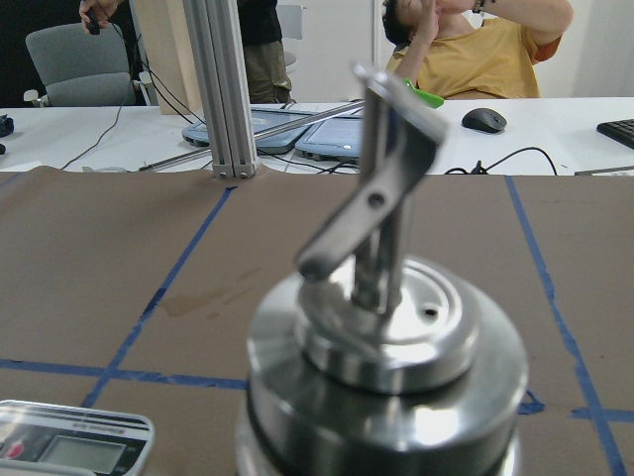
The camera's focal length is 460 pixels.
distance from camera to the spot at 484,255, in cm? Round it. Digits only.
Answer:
51
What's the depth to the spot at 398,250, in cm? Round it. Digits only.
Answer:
16
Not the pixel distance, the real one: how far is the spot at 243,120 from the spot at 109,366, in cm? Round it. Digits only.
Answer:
38
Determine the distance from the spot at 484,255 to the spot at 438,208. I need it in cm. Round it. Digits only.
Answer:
11
